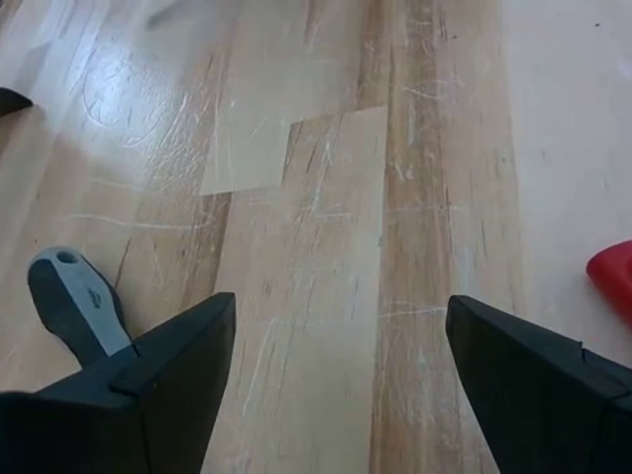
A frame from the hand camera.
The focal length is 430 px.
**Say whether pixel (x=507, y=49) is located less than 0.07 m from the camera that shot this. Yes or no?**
no

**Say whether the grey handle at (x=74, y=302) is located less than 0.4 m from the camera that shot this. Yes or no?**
yes

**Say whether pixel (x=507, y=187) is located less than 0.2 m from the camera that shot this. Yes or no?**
yes

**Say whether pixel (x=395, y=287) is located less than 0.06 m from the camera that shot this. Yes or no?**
no

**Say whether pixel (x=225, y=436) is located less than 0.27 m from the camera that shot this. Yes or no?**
yes

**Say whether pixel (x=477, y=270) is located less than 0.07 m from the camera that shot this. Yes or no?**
no

